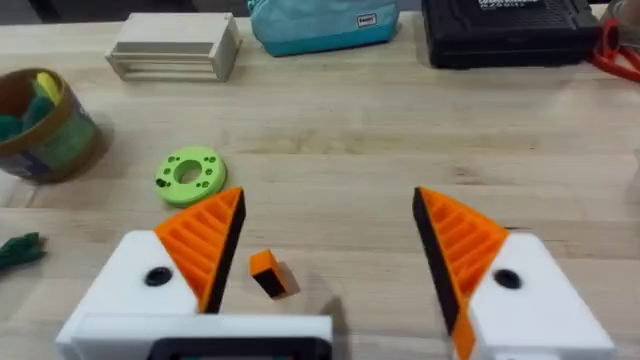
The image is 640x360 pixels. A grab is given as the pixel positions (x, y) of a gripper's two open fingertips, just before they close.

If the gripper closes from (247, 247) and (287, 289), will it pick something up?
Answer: Yes

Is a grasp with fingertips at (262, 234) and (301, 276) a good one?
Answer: No

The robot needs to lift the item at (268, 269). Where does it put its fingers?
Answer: [[244, 277], [285, 262]]

